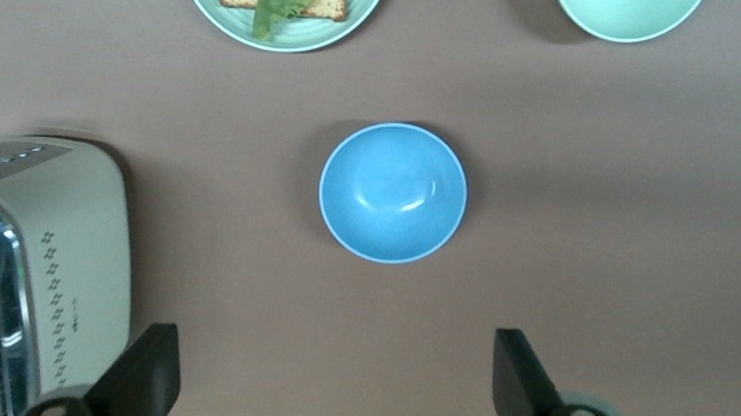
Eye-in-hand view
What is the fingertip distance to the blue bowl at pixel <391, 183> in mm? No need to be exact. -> About 379 millimeters straight-line.
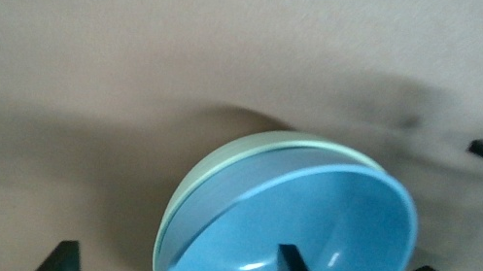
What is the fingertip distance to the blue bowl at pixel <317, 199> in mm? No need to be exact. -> About 100 millimeters straight-line.
